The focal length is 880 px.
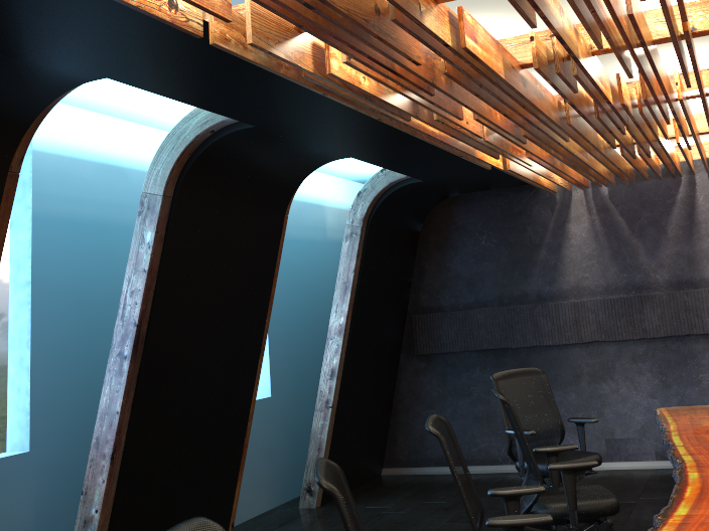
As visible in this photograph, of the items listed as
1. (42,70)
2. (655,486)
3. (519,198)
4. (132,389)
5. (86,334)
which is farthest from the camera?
(519,198)

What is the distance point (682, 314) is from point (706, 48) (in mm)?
3484

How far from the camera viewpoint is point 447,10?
13.1 feet

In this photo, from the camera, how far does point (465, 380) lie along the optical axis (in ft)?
33.6

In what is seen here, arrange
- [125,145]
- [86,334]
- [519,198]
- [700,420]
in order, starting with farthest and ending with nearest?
1. [519,198]
2. [125,145]
3. [86,334]
4. [700,420]

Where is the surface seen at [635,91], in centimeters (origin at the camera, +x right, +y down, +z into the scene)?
(190, -116, 577)

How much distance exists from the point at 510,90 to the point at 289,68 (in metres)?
1.40

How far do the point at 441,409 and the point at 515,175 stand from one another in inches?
129

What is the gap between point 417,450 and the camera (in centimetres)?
1045

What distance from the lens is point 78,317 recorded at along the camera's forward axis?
6.92m

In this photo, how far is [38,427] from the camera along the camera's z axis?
6513 millimetres

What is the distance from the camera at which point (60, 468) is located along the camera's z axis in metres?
6.69

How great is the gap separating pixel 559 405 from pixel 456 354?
1252 millimetres

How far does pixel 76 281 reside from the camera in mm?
6917

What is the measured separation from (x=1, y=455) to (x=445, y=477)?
16.8ft

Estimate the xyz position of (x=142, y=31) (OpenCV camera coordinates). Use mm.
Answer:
(-936, -1022, 3818)

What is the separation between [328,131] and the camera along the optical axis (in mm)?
6150

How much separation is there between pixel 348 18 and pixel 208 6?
56 centimetres

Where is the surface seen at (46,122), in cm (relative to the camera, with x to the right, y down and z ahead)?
(-232, -108, 670)

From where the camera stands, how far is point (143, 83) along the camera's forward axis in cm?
463

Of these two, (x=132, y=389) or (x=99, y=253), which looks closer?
(x=132, y=389)

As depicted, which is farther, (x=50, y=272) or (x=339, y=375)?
(x=339, y=375)

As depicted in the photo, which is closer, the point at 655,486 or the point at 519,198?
the point at 655,486
